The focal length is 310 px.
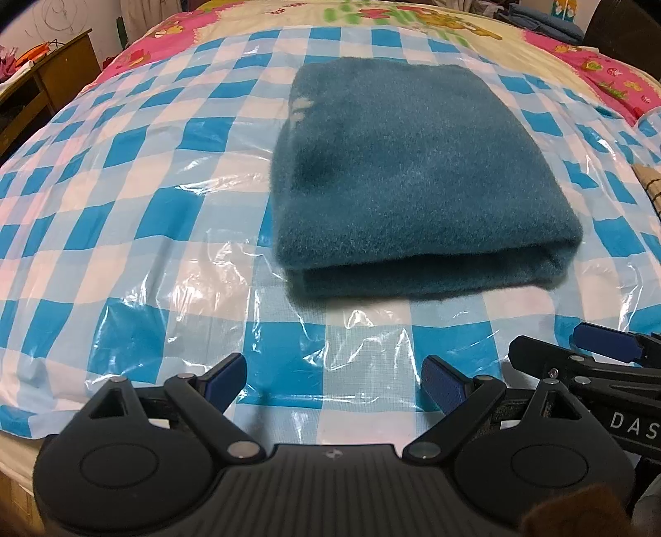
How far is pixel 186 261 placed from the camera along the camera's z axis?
0.680ft

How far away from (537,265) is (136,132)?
0.426 meters

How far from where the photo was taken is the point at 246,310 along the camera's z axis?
0.648 feet

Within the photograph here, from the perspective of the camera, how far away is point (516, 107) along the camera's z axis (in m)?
0.344

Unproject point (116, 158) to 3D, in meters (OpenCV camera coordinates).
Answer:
(-0.252, -0.148, 0.267)

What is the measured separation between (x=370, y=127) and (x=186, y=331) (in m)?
0.191

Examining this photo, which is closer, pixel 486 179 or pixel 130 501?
pixel 130 501

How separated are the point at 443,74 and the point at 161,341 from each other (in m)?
0.373

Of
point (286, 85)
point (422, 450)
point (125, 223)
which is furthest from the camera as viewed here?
point (286, 85)

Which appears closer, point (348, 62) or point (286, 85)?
point (348, 62)

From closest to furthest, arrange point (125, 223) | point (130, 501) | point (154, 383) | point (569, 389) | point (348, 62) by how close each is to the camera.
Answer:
1. point (130, 501)
2. point (569, 389)
3. point (154, 383)
4. point (125, 223)
5. point (348, 62)

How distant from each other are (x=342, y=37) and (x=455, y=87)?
312 mm

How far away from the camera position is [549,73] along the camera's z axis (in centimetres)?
47.5

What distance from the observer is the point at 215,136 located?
27.1 centimetres

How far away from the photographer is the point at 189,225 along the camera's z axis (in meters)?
0.222

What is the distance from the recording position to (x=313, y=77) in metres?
0.244

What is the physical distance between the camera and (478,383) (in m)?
0.096

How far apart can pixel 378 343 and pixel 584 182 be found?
335mm

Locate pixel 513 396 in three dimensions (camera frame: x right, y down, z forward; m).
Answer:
(0.057, 0.035, 0.082)

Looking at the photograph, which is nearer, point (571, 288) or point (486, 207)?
point (486, 207)

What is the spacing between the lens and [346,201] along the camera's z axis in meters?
0.180

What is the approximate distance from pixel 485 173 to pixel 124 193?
1.033ft

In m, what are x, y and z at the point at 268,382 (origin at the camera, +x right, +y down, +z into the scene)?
(-0.040, 0.057, 0.178)
